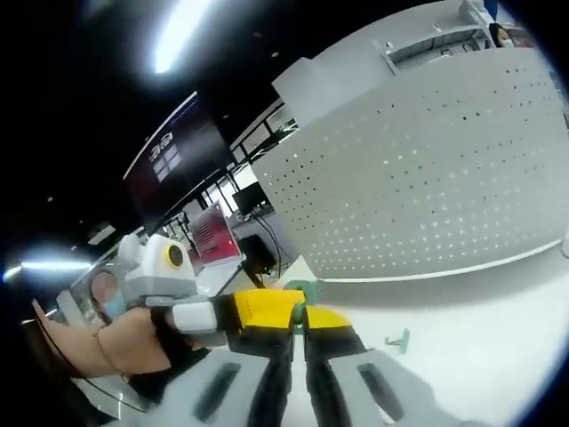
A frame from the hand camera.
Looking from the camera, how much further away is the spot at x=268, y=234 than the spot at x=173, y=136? Roughly 1992 mm
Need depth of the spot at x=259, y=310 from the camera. Roughly 112 mm
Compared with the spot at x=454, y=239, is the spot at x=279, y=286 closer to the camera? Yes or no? No
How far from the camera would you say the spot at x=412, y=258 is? Roughly 318 mm
